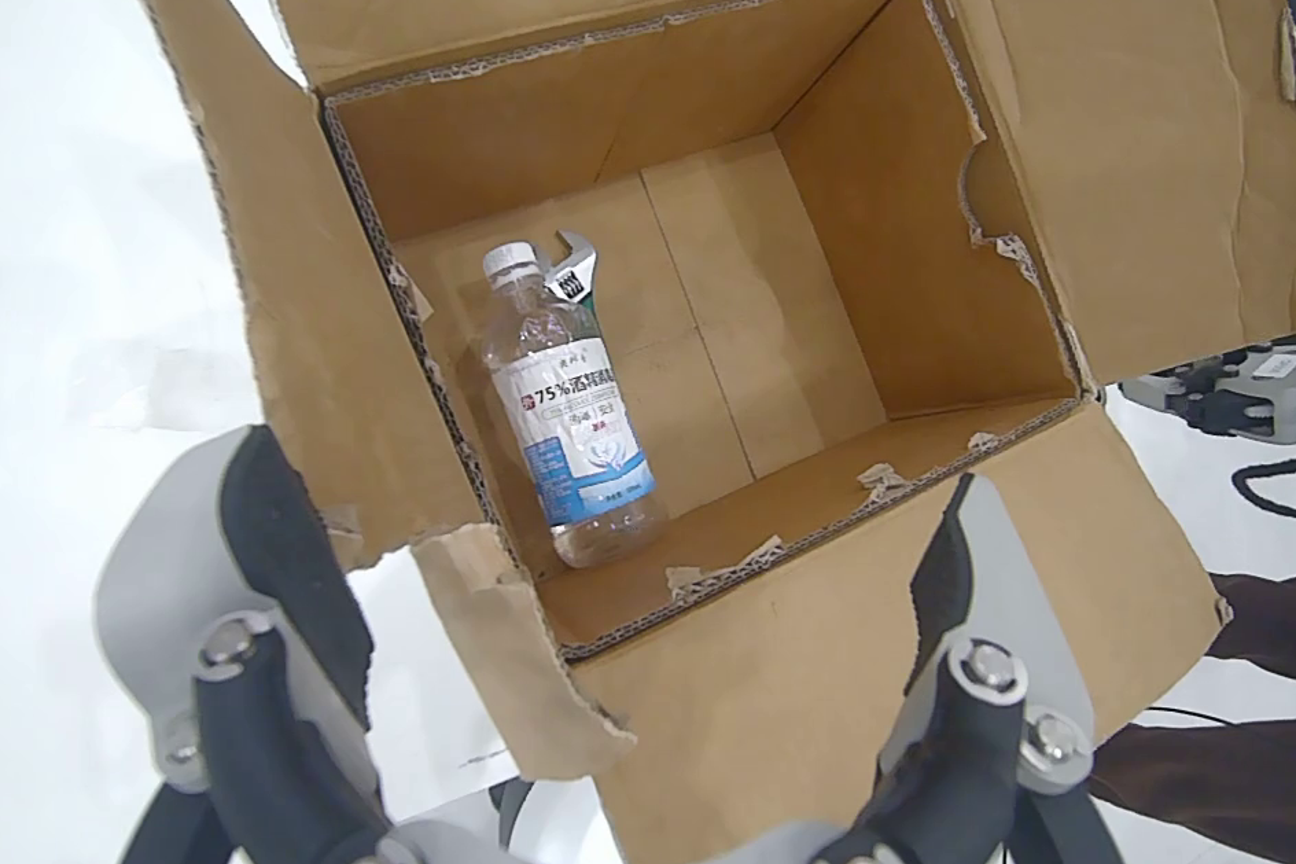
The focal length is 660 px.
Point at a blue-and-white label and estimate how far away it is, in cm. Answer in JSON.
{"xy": [566, 404], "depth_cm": 34.7}
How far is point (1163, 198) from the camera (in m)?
0.275
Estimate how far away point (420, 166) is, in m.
0.313
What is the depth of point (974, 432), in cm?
33.4
